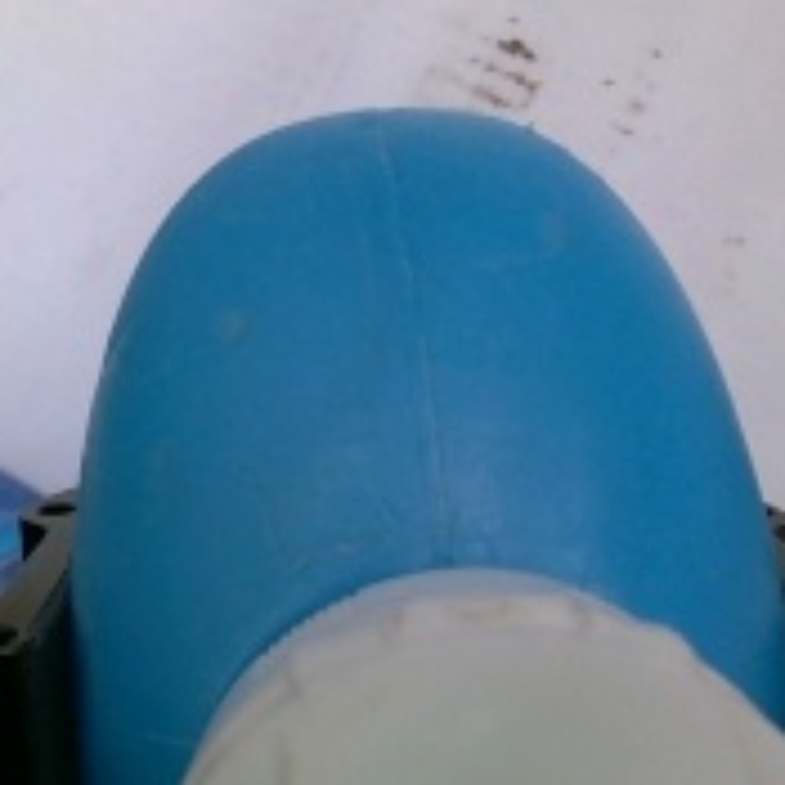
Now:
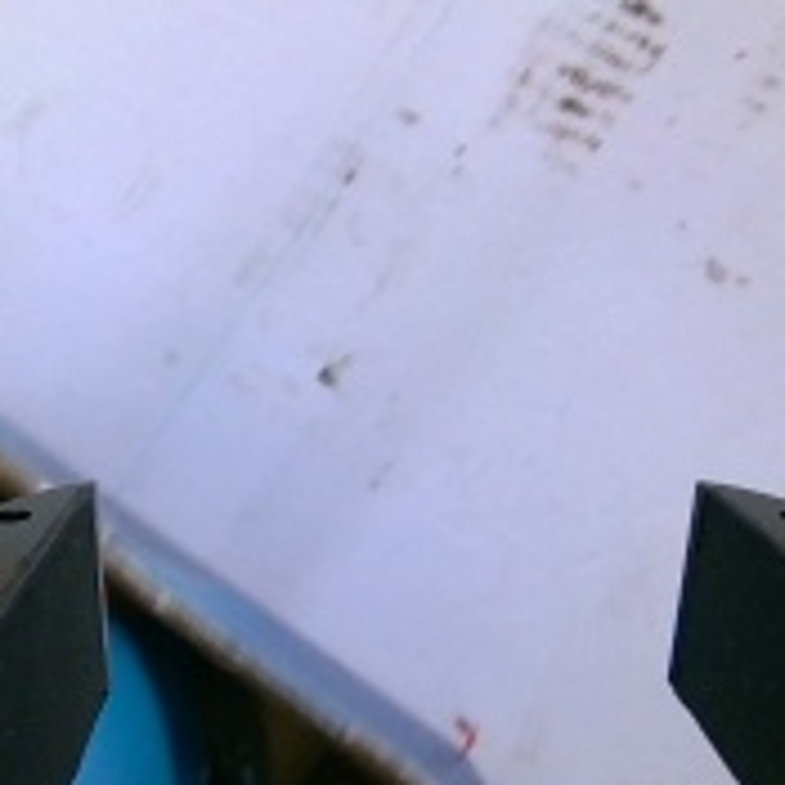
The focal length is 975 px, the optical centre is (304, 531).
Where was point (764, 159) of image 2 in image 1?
[635, 176]
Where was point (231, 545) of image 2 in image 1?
hidden
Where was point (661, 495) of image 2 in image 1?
hidden
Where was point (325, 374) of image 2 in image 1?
hidden
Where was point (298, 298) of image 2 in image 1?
hidden
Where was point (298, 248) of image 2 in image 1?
hidden
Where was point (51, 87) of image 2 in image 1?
[6, 174]
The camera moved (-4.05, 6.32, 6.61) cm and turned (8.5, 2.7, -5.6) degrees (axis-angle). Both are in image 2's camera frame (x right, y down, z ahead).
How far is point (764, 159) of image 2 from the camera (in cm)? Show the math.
In image 1: (635, 176)
Lens distortion: small
Corrected for the turn = (635, 176) rotated by (-8.5, -2.7, 5.6) degrees = (597, 366)
Parallax in y = 366 - 159 = 207 px
Pixels from centre = 366 - 531 = -165 px
Depth = (focal length * move down - pixels from centre * move ahead) / parallax = (975 * 6.32 - (-165) * 6.61) / 207 = (6162 - (-1090.65)) / 207 = 7252.65 / 207 = 35.0 cm
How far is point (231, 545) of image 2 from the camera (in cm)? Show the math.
In image 1: hidden, so can't triangulate
Depth: about 34.0 cm
